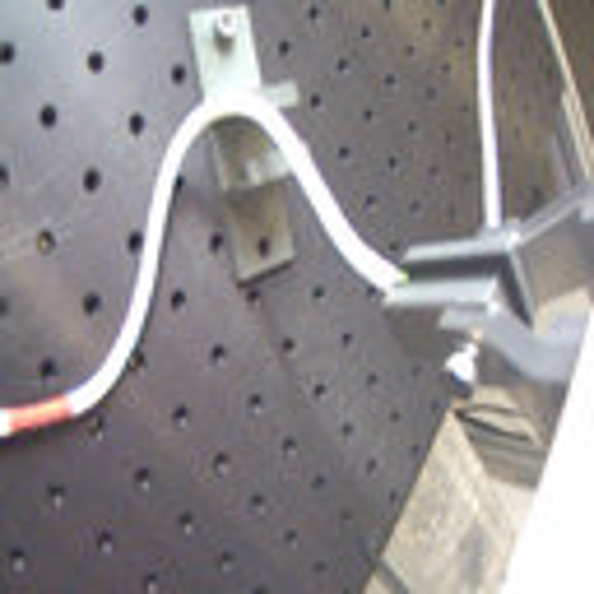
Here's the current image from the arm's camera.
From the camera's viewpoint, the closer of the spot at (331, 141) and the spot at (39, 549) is the spot at (39, 549).
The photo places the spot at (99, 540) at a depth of 17.6 centimetres.
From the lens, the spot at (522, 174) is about 34.8 centimetres away.
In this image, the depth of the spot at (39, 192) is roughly 15.7 centimetres.
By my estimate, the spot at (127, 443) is 17.7 centimetres from the camera.
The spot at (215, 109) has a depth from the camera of 17.3 centimetres.
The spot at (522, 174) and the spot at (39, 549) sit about 36.1 centimetres from each other.
